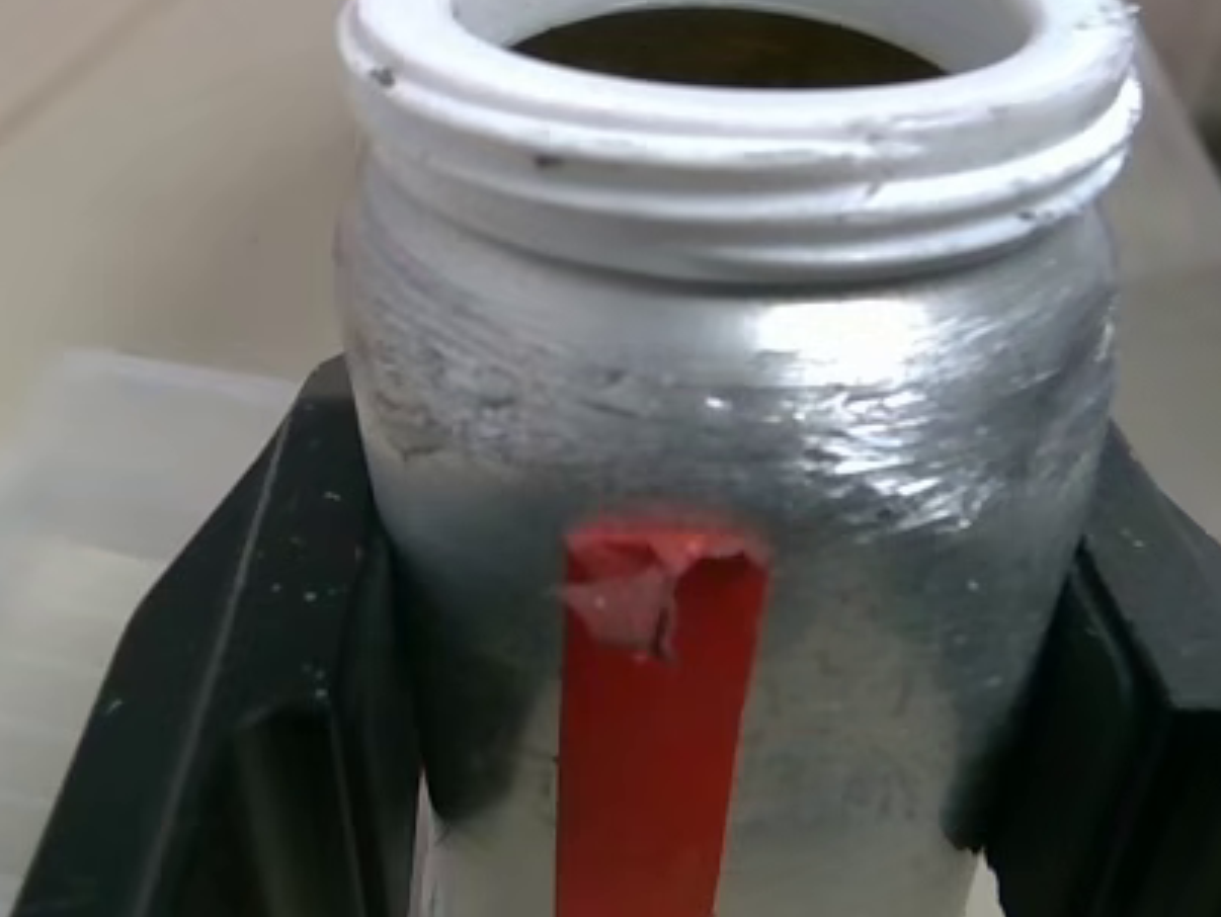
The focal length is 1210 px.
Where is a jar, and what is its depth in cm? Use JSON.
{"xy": [797, 323], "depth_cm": 5.5}
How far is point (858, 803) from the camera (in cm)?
6.5
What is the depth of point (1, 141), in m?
0.379
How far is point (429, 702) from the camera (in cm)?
7.2
